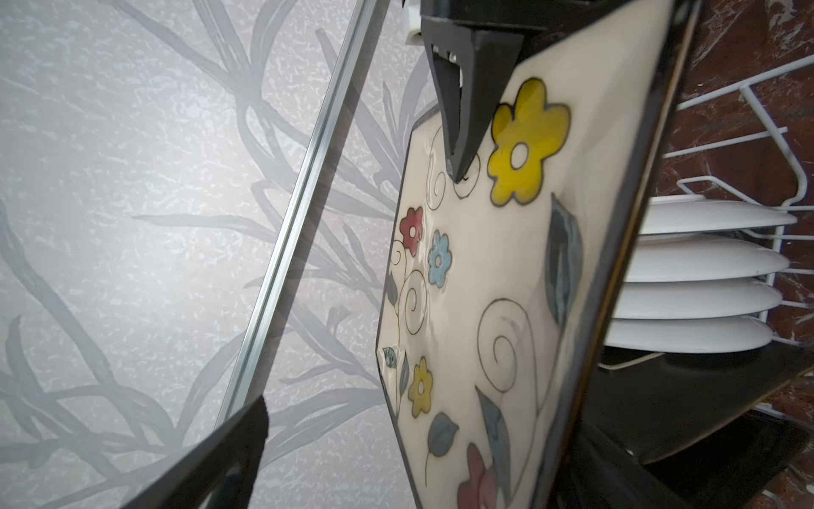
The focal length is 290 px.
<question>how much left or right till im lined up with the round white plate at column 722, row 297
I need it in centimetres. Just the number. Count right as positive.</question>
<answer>+19.3</answer>
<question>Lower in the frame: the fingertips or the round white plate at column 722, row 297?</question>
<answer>the fingertips</answer>
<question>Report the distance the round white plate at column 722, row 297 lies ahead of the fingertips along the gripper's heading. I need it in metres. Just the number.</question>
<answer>0.079</answer>
